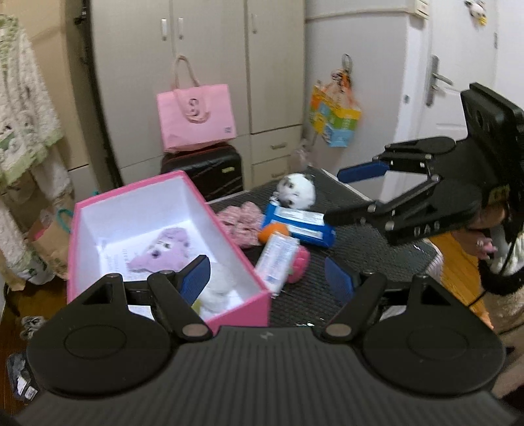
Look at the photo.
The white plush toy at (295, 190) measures 3 inches across.
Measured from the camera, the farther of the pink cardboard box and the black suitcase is the black suitcase.
